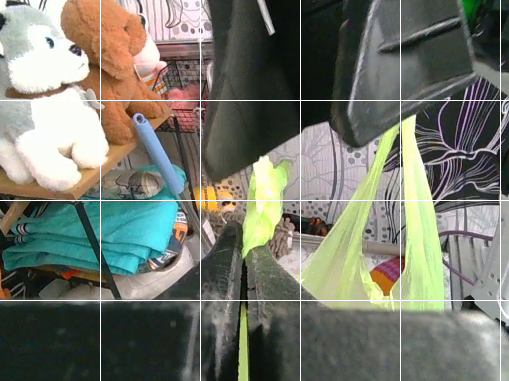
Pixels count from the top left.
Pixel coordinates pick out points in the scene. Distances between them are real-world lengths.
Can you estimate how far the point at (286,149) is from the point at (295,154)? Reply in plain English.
Roughly 2.5 cm in a straight line.

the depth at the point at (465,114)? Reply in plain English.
About 74.8 cm from the camera.

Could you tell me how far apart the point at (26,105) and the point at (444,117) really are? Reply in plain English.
Around 72.0 cm, point to point.

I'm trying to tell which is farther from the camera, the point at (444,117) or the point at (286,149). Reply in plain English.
The point at (286,149) is further.

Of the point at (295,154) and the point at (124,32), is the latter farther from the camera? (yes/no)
No.

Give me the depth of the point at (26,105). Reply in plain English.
I'd estimate 49.4 cm.

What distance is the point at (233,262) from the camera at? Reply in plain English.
10.5 cm, roughly.

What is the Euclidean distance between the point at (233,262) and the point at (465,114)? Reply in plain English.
About 78.1 cm, straight-line.

